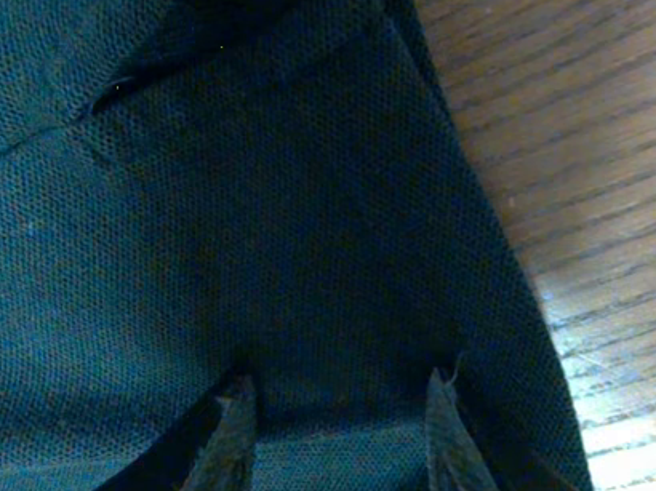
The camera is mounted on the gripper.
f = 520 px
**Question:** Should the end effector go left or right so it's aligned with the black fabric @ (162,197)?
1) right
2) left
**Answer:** 2

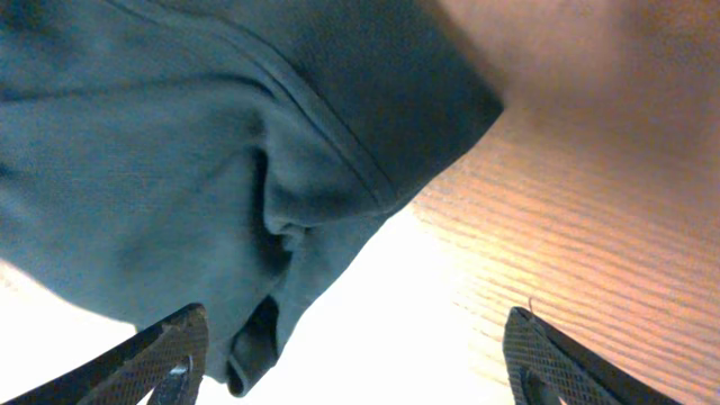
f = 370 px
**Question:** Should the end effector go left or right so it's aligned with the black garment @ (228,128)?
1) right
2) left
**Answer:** 2

